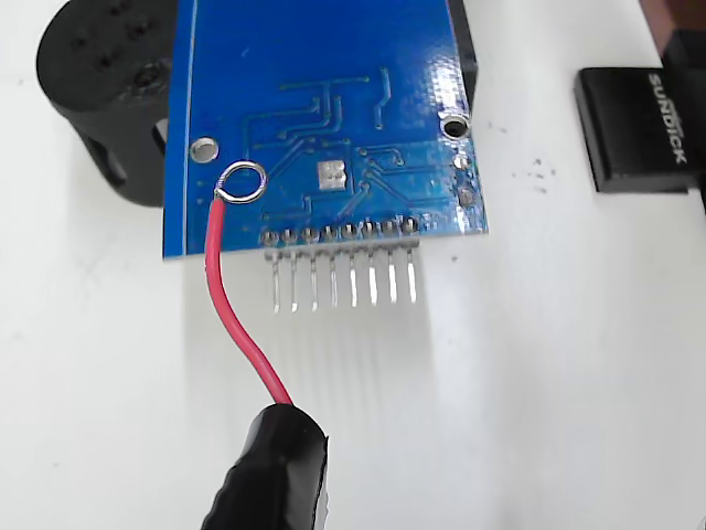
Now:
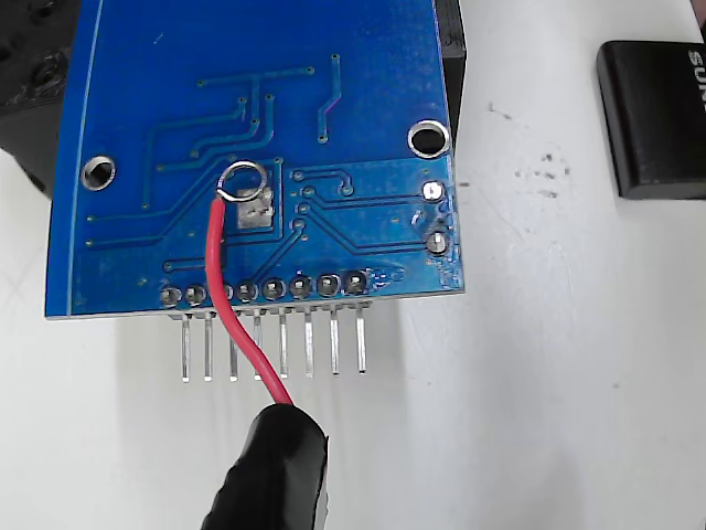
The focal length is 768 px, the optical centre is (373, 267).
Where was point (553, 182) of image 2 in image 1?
[542, 181]
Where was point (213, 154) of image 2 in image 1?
[297, 136]
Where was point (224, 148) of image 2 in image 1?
[305, 132]
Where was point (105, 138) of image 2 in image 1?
[208, 124]
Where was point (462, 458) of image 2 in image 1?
[478, 398]
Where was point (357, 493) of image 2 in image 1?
[393, 428]
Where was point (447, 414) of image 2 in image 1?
[464, 362]
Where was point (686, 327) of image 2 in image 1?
[655, 292]
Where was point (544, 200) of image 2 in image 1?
[536, 195]
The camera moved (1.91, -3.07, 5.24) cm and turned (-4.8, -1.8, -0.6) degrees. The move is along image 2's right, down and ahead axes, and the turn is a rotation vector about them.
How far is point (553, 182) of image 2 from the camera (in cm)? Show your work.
Same point in image 1: (542, 181)
Lens distortion: small
With the camera's turn undone = (542, 181) rotated by (4.8, 1.8, 0.6) degrees = (571, 116)
Disparity in y = 116 - 182 = -66 px
Pixels from centre = 116 - 267 = -151 px
Depth = (focal length × move down - pixels from centre × move ahead) / disparity = (768 × (-3.07) - (-151) × 5.24) / (-66) = (-2357.76 - (-791.24)) / (-66) = -1566.52 / (-66) = 23.7 cm
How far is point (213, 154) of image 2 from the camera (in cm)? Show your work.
Same point in image 1: (297, 136)
Lens distortion: small
With the camera's turn undone = (297, 136) rotated by (4.8, 1.8, 0.6) degrees = (322, 68)
Disparity in x = 322 - 213 = 109 px
Pixels from centre = 322 - 373 = -51 px
Depth = (focal length × move right - pixels from centre × move ahead) / disparity = (768 × 1.91 - (-51) × 5.24) / 109 = (1466.88 - (-267.24)) / 109 = 1734.12 / 109 = 15.9 cm
